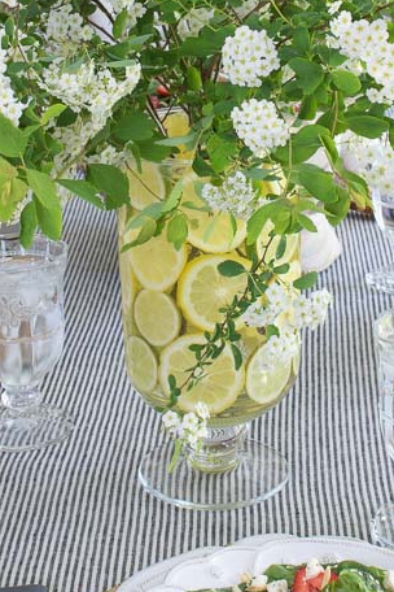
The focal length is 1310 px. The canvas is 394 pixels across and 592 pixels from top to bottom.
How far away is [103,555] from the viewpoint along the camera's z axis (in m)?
1.02

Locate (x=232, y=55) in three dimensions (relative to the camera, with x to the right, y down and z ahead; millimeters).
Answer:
(23, -154, 832)

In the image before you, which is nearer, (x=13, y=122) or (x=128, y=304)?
(x=13, y=122)

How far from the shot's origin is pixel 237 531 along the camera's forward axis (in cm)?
105

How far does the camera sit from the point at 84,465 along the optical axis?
1145mm

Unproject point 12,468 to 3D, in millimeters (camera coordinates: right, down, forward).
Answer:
(-158, 145, 1139)

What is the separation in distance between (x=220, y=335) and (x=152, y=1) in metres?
0.25

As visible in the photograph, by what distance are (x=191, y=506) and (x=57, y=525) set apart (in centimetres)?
11

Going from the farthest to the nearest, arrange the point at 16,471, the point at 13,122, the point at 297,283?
the point at 16,471, the point at 297,283, the point at 13,122

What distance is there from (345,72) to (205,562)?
34 centimetres

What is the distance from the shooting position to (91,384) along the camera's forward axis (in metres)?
1.29

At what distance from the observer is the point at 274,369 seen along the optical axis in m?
1.07

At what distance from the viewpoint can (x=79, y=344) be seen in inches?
54.1

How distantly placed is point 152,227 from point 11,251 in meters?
0.30

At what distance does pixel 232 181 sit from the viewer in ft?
3.03

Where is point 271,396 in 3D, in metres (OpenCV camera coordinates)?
(0.06, 0.08, 1.11)

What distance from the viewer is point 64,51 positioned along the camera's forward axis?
0.93m

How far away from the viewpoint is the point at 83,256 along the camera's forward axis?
5.32 ft

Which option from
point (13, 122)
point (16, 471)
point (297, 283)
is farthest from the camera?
point (16, 471)

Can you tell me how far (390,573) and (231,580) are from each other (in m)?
0.10

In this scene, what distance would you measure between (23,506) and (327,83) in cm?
45

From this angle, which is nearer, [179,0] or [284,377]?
[179,0]
